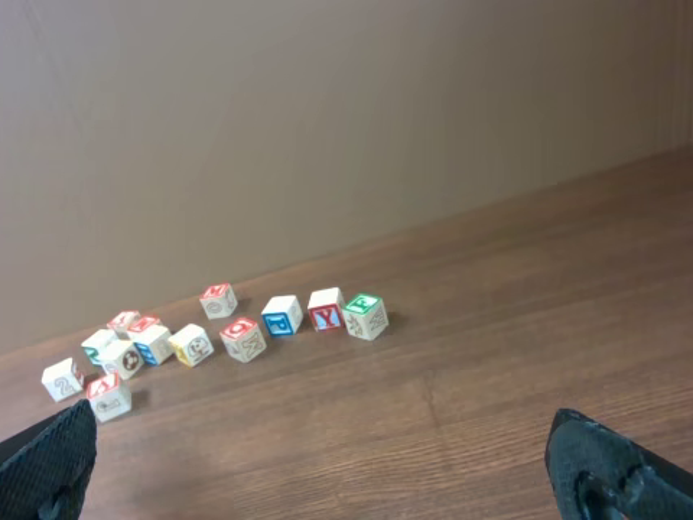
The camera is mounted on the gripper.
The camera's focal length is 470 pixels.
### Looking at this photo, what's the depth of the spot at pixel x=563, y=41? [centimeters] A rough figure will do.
About 56 centimeters.

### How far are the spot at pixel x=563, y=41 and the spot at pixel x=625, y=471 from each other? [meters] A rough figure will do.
About 0.60 meters.

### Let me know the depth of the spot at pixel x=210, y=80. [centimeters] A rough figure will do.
About 53 centimeters.

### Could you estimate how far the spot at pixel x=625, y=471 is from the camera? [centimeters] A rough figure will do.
About 7 centimeters.

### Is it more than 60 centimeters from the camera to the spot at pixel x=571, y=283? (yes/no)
No.

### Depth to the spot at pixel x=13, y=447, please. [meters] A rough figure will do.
About 0.07 meters.

